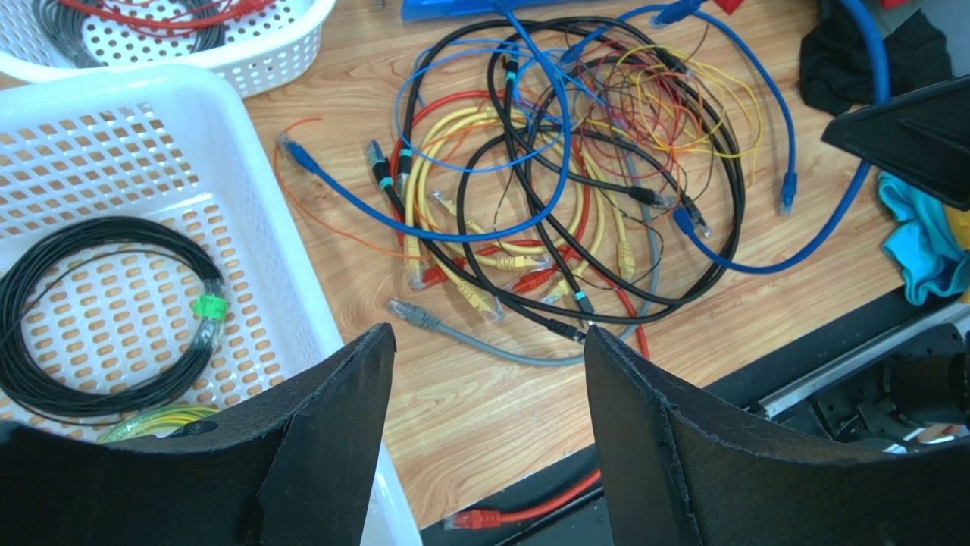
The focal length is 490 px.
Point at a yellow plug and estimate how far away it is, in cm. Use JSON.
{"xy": [624, 251], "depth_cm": 44.0}
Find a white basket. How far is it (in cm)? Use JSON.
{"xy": [267, 54], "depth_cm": 33.6}
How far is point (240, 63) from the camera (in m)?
0.33
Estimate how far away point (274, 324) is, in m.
0.36
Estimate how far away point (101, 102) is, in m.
0.29
